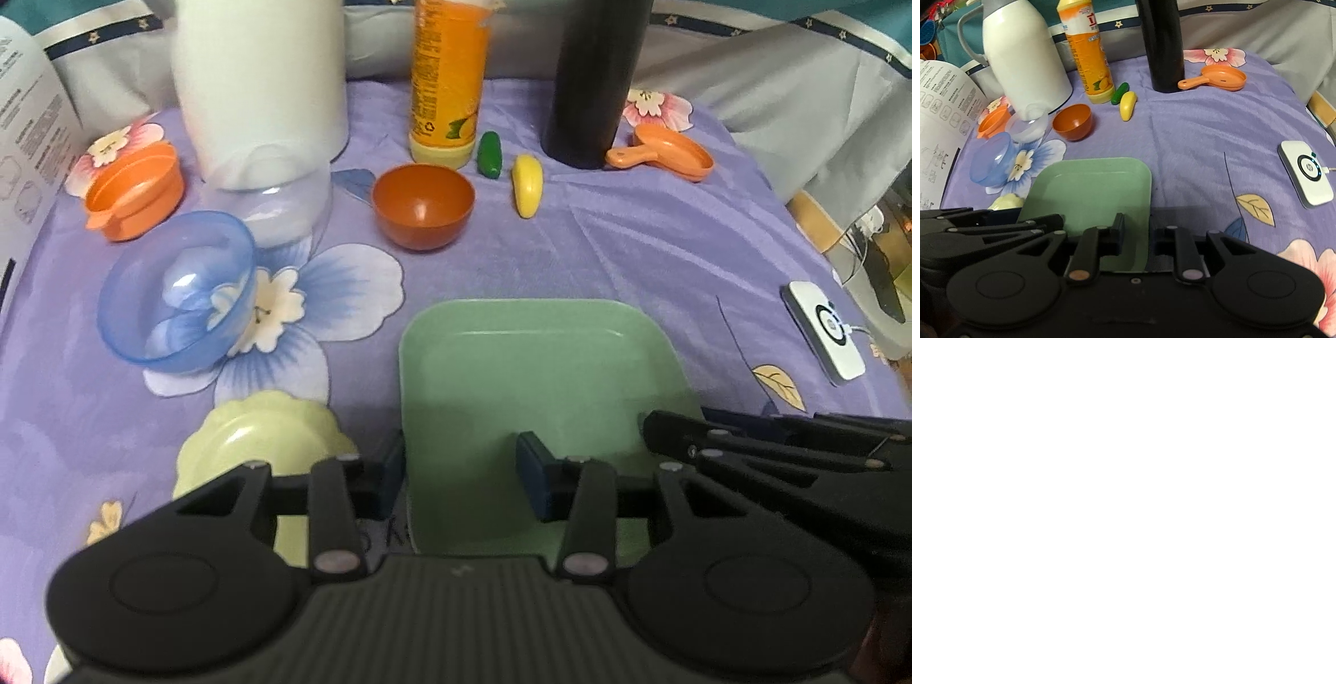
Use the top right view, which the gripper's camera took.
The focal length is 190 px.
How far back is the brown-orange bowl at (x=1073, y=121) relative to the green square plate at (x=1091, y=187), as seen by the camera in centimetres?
About 10.4 cm further away.
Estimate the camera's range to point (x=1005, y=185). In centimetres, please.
26.7 cm or so.
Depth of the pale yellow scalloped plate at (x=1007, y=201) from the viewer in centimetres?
23.5 cm.
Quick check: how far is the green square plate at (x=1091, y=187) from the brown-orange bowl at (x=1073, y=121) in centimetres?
I'd say 15.4 cm.
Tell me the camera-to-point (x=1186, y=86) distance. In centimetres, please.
Maybe 30.3 cm.
